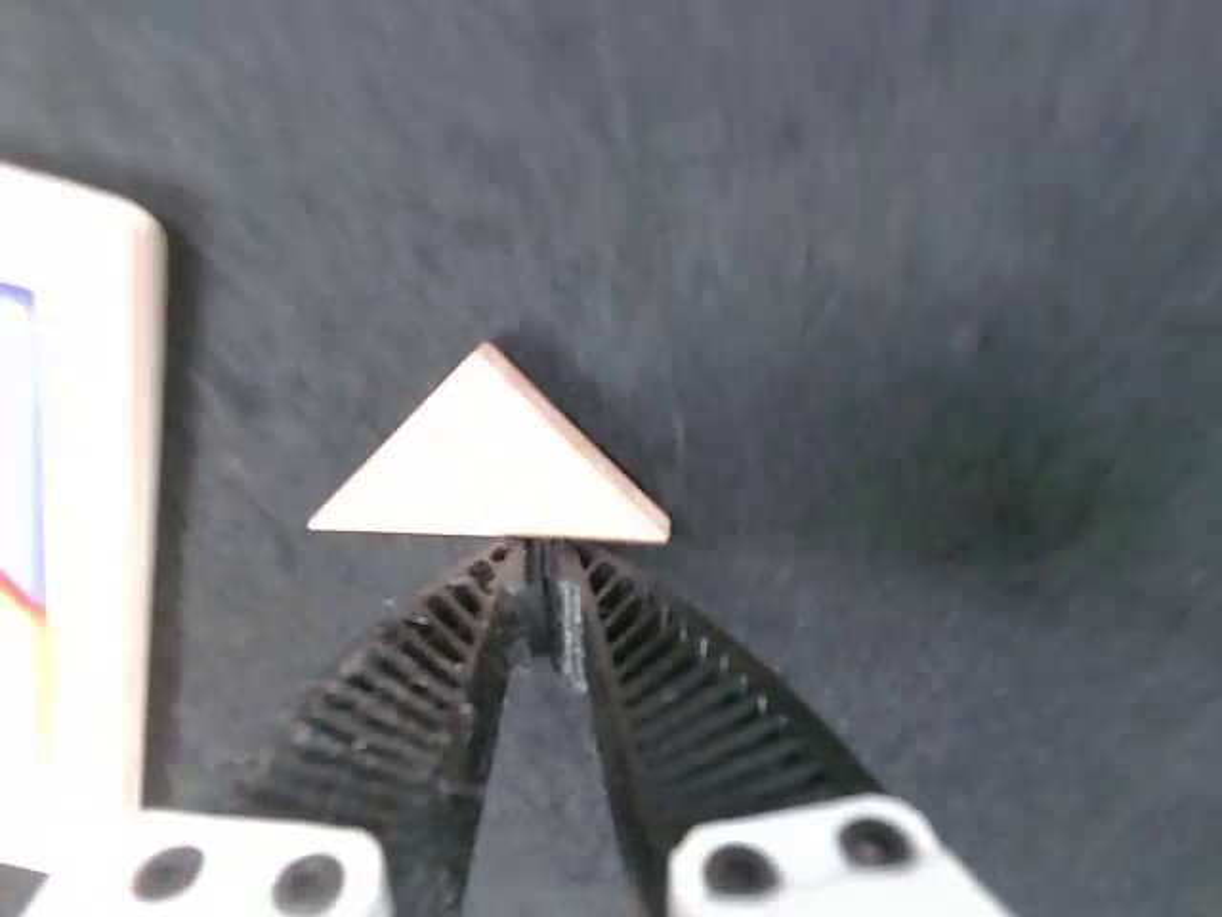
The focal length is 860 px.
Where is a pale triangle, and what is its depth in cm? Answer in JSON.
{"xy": [487, 469], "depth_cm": 11.4}
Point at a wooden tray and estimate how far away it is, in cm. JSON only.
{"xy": [105, 497], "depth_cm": 12.0}
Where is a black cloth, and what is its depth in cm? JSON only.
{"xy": [858, 232], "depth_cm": 10.2}
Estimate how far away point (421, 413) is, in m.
0.11
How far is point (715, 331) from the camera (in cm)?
10.9
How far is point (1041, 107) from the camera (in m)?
0.10
